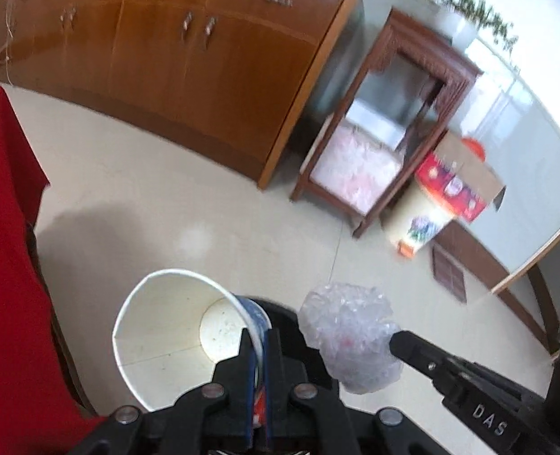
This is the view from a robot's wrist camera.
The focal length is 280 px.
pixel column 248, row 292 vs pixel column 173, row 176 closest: Pixel column 248, row 292.
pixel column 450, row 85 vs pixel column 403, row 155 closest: Pixel column 450, row 85.
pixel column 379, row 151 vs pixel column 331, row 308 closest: Pixel column 331, row 308.
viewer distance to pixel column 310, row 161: 0.914 m.
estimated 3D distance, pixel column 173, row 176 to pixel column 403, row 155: 0.831 m.
